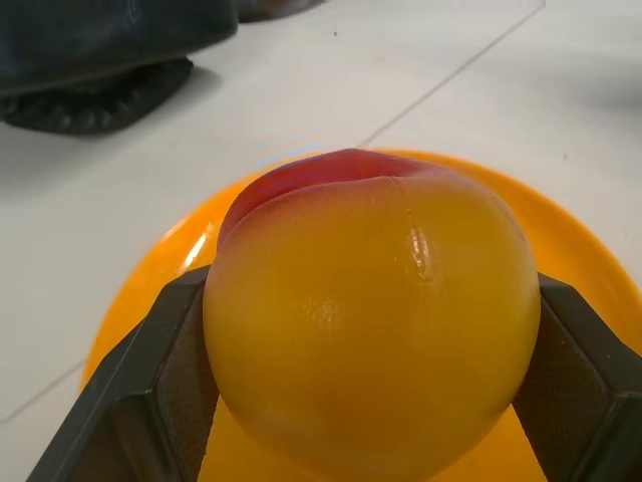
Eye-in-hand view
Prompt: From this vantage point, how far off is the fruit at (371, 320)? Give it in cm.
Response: It's 6.2 centimetres away.

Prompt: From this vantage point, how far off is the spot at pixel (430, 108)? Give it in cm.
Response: It's 27.1 centimetres away.

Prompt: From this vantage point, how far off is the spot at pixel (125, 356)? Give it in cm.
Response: It's 6.3 centimetres away.

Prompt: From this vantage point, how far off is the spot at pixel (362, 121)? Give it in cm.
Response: It's 27.2 centimetres away.

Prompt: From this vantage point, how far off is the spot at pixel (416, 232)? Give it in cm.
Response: It's 6.4 centimetres away.

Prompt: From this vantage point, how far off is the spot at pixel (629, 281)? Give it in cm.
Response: It's 14.2 centimetres away.

